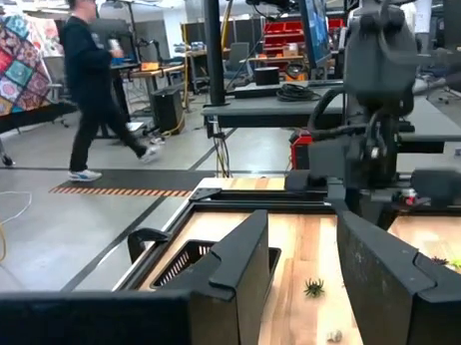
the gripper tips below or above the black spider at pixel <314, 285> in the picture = above
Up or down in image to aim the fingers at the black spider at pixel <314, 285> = down
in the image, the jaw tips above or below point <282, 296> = above
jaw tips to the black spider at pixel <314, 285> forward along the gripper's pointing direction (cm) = 28.7
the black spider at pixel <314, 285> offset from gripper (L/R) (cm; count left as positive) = -4.8
